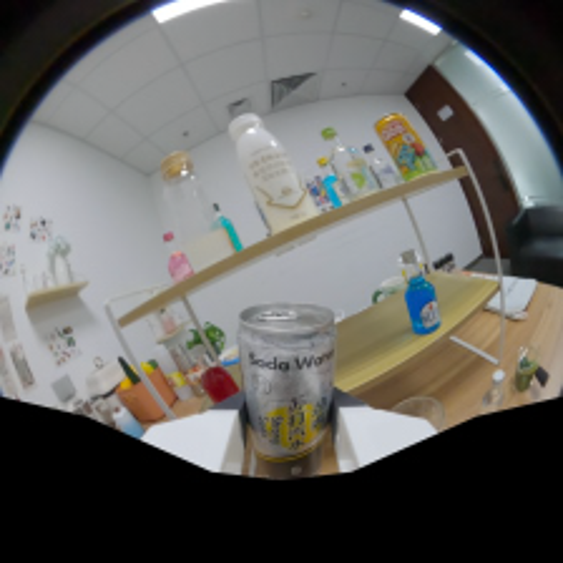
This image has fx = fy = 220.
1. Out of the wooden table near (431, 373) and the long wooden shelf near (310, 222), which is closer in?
The long wooden shelf.
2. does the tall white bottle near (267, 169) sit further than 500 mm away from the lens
No.
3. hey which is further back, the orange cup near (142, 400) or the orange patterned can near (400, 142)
The orange cup.
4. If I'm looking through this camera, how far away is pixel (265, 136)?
189 mm.
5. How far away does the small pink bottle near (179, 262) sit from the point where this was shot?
312 mm.
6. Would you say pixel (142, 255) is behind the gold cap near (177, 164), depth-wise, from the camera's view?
Yes.
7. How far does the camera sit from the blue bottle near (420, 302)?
208 mm.
